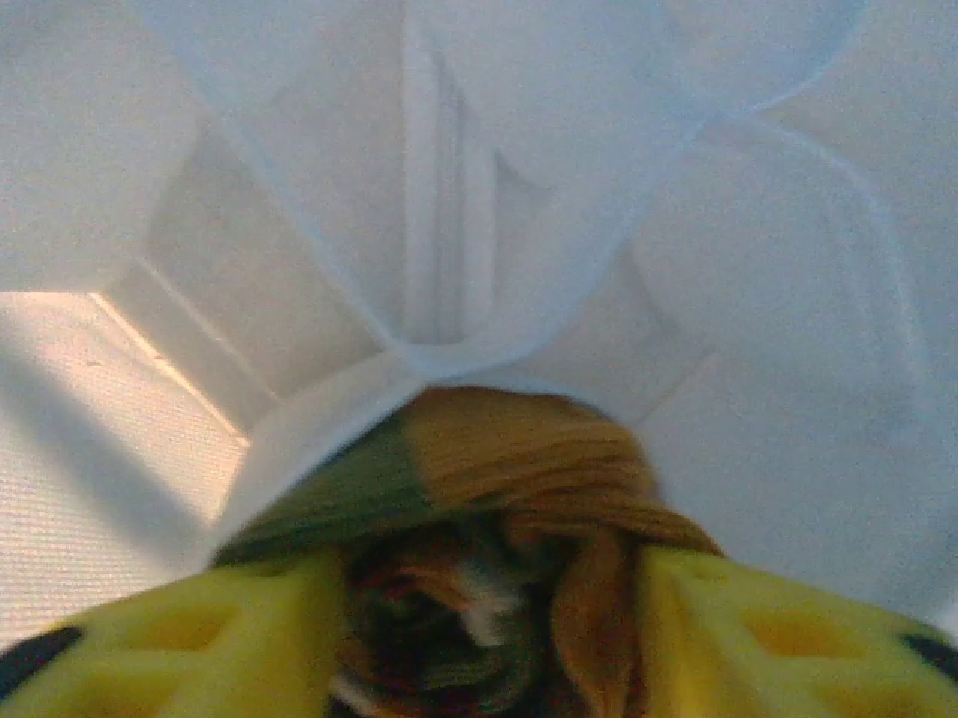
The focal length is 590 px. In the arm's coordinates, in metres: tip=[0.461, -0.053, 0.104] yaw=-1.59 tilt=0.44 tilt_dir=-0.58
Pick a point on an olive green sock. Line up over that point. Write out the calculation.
Olive green sock: at (509, 465)
Spot straight below the gripper: (486, 572)
Gap right in the picture ≈ 0.003 m
Gap up in the picture ≈ 0.019 m
Picture right, in the arm's axes = (cos(yaw), sin(yaw)) = (cos(-1.59), sin(-1.59)) = (-0.019, -1.000)
Picture up, in the arm's axes = (-sin(yaw), cos(yaw)) = (1.000, -0.019)
Move = gap right × picture right + gap up × picture up = 0.003 × (-0.019, -1.000) + 0.019 × (1.000, -0.019) = (0.019, -0.003) m
Target = tip + move = (0.461, -0.053) + (0.019, -0.003) = (0.480, -0.056) m
Distance to move = √(0.019² + (-0.003)²) = 0.019 m
Lined up before moving (within 0.02 m)? 0.019 < 0.02, so yes
